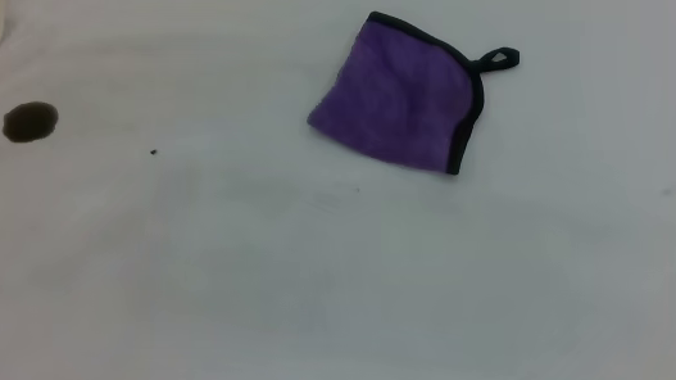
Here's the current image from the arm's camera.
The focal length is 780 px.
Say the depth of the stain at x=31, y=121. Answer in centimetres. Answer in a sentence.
Seen from the camera, the stain at x=31, y=121 lies at a depth of 59.1 cm.
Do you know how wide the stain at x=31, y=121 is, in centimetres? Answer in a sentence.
For the stain at x=31, y=121, the width is 3.9 cm.
